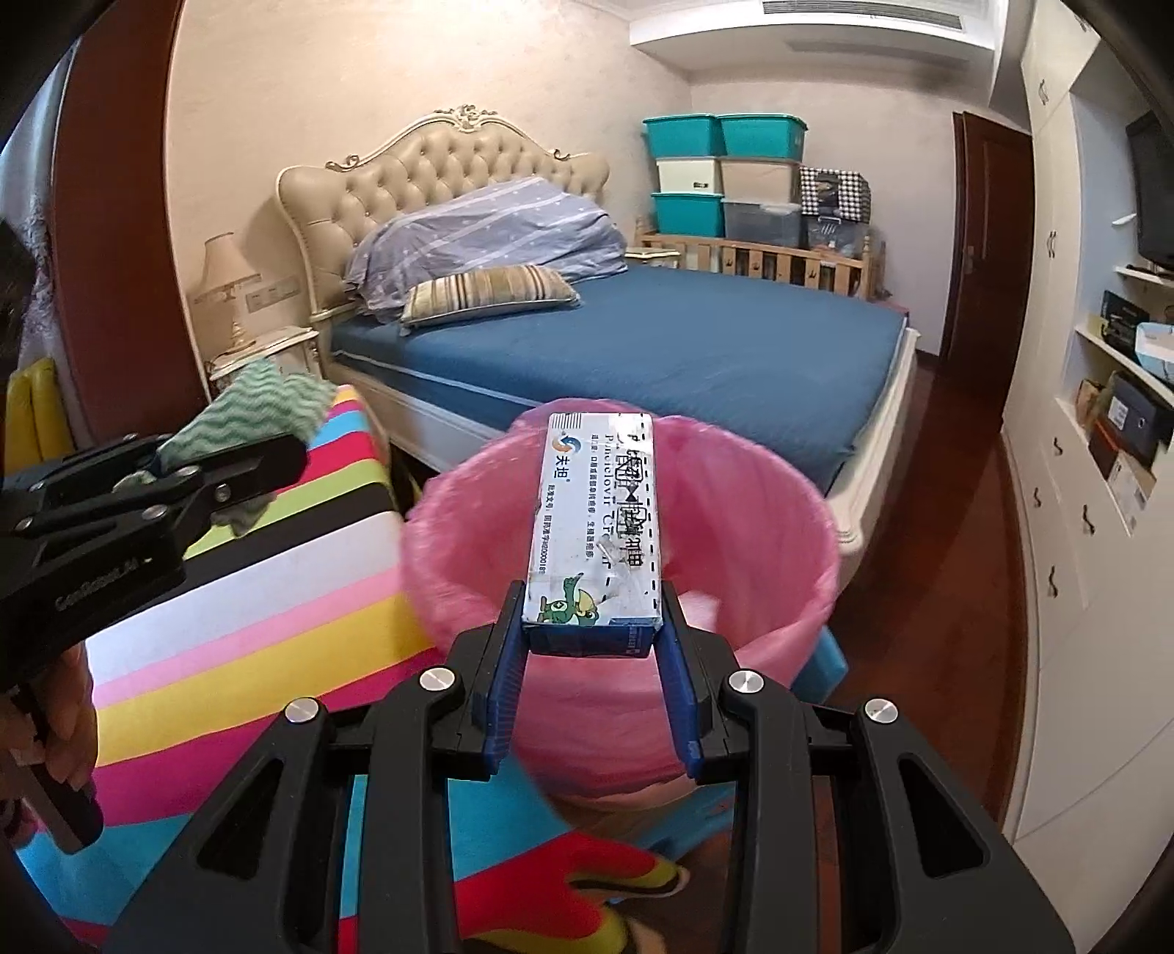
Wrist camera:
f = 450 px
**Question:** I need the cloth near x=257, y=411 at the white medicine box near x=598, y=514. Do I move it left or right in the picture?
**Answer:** right

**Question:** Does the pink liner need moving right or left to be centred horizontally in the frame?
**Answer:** left

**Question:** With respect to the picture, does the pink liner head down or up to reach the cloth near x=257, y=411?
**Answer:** up

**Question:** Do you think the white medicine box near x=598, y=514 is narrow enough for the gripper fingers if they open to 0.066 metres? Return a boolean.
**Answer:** True

